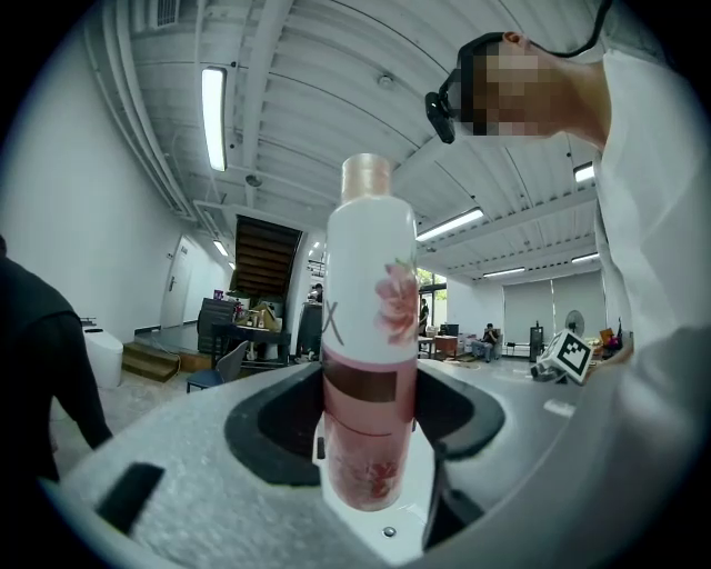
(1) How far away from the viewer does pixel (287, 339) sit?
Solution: 2.03 metres.
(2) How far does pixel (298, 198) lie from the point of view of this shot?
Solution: 2.45 metres.
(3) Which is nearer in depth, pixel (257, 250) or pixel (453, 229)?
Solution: Pixel (453, 229).
